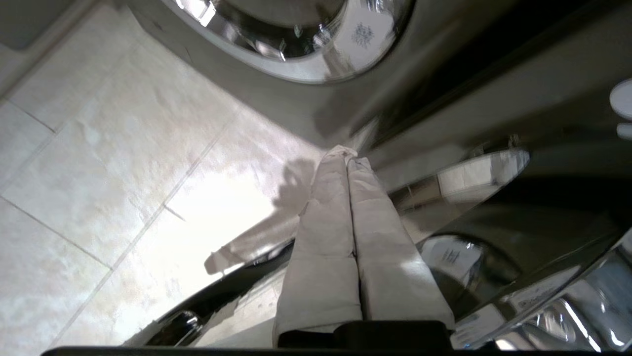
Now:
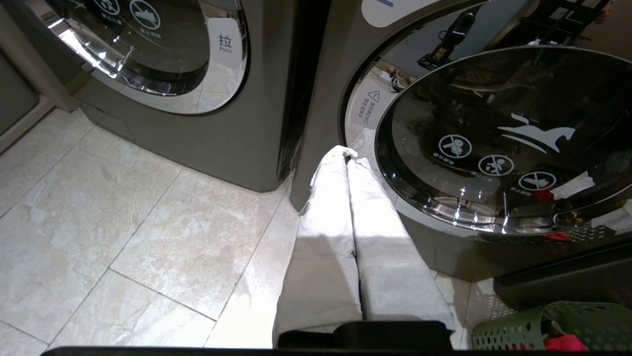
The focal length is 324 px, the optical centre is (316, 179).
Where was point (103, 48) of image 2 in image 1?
out of view
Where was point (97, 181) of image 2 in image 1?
[149, 105]
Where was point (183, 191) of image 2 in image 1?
[242, 133]
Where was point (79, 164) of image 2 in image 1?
[130, 81]
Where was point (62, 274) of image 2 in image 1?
[119, 204]
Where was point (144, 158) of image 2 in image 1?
[201, 85]
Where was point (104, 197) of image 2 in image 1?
[157, 125]
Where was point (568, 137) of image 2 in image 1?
out of view
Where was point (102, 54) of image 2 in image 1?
out of view
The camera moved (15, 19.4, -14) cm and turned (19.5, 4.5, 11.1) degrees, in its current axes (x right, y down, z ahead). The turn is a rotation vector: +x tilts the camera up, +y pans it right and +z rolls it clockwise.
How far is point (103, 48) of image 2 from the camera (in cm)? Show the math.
Same point in image 1: out of view, so can't triangulate
Depth by eye ≈ 72.0 cm
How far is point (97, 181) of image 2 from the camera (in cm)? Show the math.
Same point in image 1: (149, 105)
Lens distortion: small
Without the rotation = (149, 105) rotated by (-19.5, -4.5, -11.1) degrees = (115, 253)
Disparity in y = 253 - 181 = 72 px
Pixels from centre = 253 - 179 = 74 px
Depth = (focal length × move down - pixels from centre × move ahead) / disparity = (324 × 19.4 - 74 × (-14)) / 72 = (6285.6 - (-1036)) / 72 = 7321.6 / 72 = 101.7 cm
